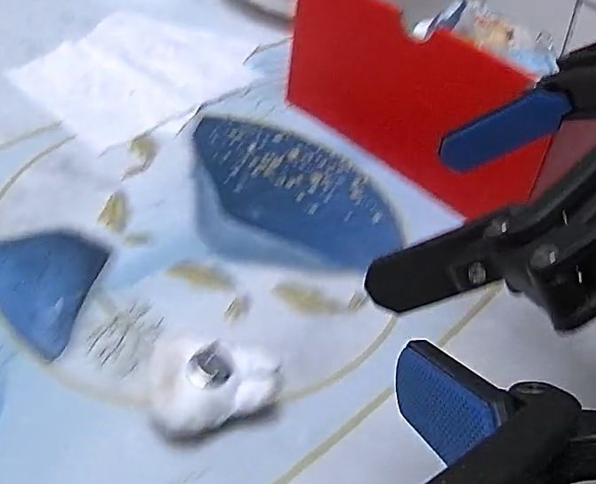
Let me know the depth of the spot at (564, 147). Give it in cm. 36.5
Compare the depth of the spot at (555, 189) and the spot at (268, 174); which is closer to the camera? spot at (555, 189)
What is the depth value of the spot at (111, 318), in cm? 32.6
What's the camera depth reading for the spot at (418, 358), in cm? 13.2
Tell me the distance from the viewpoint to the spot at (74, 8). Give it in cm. 59.6
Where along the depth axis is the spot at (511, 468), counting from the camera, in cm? 8.0
